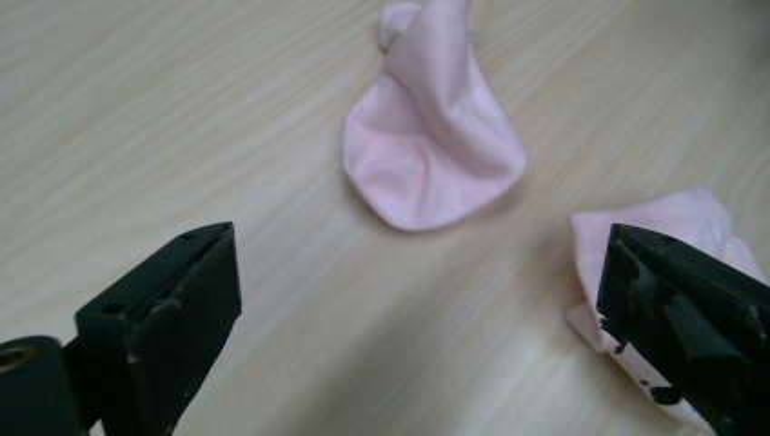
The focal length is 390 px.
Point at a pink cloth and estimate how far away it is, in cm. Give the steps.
Location: (434, 158)
Endpoints: (346, 141), (489, 87)
Apparent span = √((489 − 346)² + (141 − 87)²) = 153 px
Real span ≈ 7.0 cm
Distance = focal length × real span / apparent span = 390 × 7.0 / 153 = 17.8 cm
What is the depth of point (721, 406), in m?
0.06
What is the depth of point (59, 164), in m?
0.17
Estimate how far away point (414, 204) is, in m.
0.17
